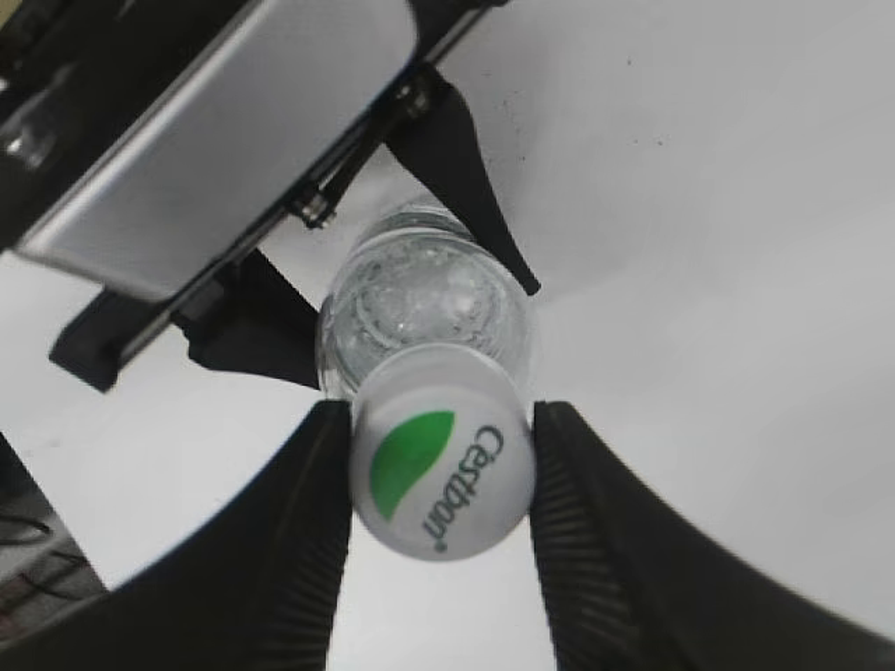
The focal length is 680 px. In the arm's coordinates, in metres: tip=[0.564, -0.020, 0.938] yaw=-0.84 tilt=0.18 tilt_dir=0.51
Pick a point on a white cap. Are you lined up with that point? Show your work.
White cap: pixel (441, 473)
Spot straight below the gripper: (444, 453)
Gap right in the picture: about -0.002 m
Gap up in the picture: about 0.003 m
Picture right, in the arm's axes = (cos(yaw), sin(yaw)) = (cos(-0.84), sin(-0.84)) = (0.667, -0.745)
Picture up, in the arm's axes = (-sin(yaw), cos(yaw)) = (0.745, 0.667)
Move = gap right * picture right + gap up * picture up = -0.002 * (0.667, -0.745) + 0.003 * (0.745, 0.667) = (0.001, 0.003) m
New position = tip + move = (0.564, -0.020) + (0.001, 0.003) = (0.565, -0.017) m
Distance to move = sqrt(0.001^2 + 0.003^2) = 0.003 m
Lined up (within 0.02 m)? 0.003 < 0.02, so yes
